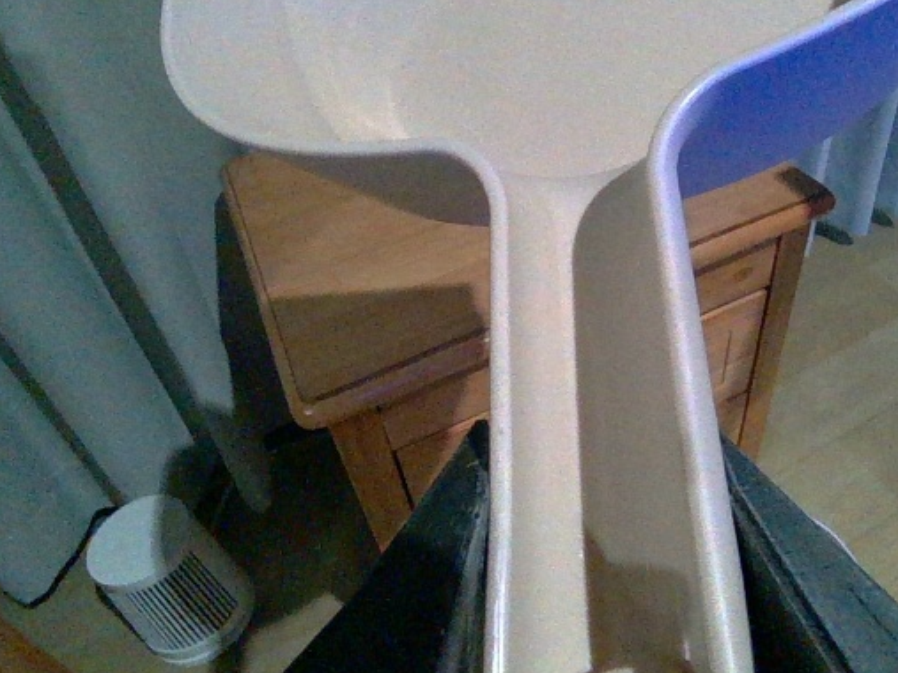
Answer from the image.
- Give me a length estimate for the small white ribbed cylinder at (172, 574).
- 21 cm
- Camera-to-small white ribbed cylinder at (172, 574) range?
- 75 cm
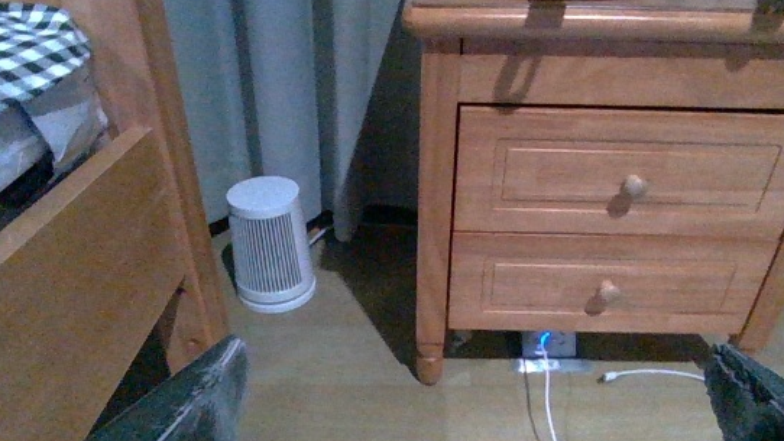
- Give me a length estimate for the small white heater at (268, 245).
- 23 cm
- Camera-to-power strip at (546, 357) range?
- 82 cm
